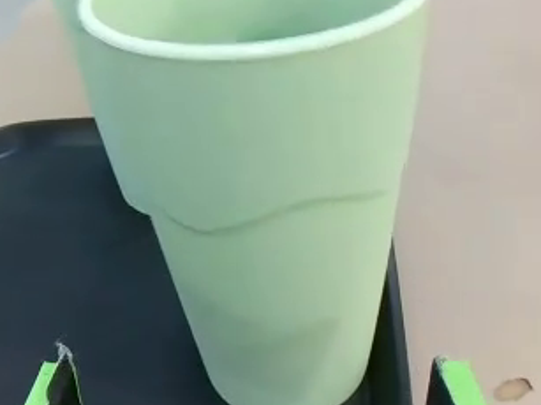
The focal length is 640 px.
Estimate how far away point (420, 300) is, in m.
0.269
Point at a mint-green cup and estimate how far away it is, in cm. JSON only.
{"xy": [258, 46], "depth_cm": 11.7}
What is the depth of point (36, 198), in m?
0.347
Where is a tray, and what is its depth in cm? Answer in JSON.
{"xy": [14, 252], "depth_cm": 31.4}
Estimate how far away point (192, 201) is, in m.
0.150
